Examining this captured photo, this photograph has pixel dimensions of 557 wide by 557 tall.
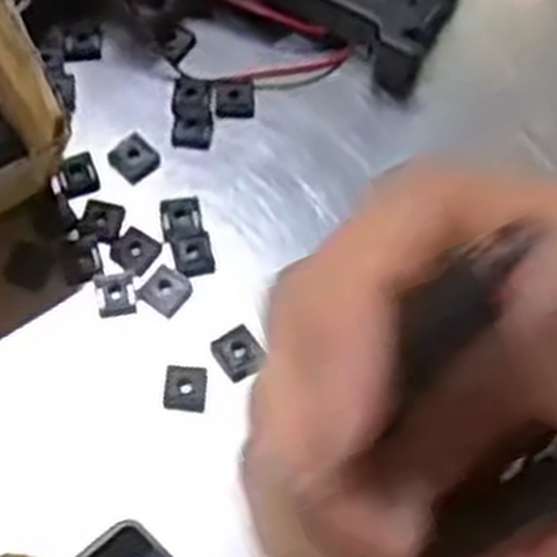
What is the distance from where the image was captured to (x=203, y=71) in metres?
0.401

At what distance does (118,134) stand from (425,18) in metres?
0.111

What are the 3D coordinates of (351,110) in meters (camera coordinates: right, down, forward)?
(0.025, -0.058, 0.405)

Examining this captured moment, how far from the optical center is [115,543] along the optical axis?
0.297 meters

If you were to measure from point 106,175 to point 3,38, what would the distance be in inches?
2.42

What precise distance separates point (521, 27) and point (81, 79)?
15.6 centimetres

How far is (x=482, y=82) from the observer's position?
412 millimetres

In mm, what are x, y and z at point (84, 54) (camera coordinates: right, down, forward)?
(-69, -79, 404)

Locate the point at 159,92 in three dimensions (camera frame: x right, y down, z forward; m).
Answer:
(-0.041, -0.064, 0.396)

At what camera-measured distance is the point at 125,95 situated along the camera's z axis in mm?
396

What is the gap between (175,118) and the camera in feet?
1.284

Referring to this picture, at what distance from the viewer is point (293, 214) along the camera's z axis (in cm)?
38.1

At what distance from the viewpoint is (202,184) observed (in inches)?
14.97

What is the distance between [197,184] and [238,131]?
26 mm

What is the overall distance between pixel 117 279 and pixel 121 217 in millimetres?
23

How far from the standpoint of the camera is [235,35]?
40.7 centimetres

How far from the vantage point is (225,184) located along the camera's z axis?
15.05 inches

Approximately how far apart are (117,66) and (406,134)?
0.103 metres
